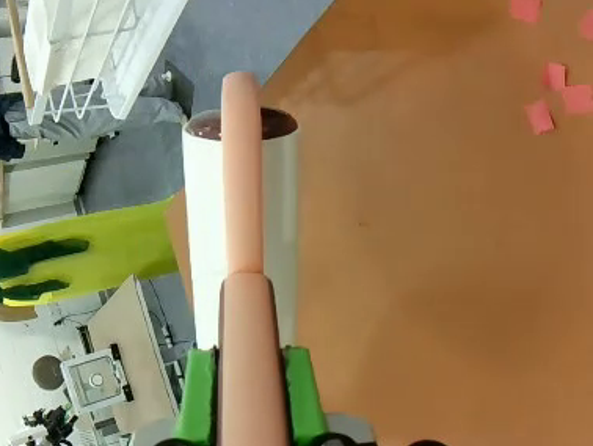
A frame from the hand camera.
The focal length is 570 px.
In this picture, how far from the camera is the spot at pixel <130, 329>, in m? Format: JSON
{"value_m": 2.142}
Now find how far the spot at pixel <11, 214> is from the spot at pixel <563, 349>. Answer in m. Format: JSON
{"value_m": 6.252}
Estimate the camera's range to the spot at pixel <69, 193>. Answer in m. Format: JSON
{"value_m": 5.897}
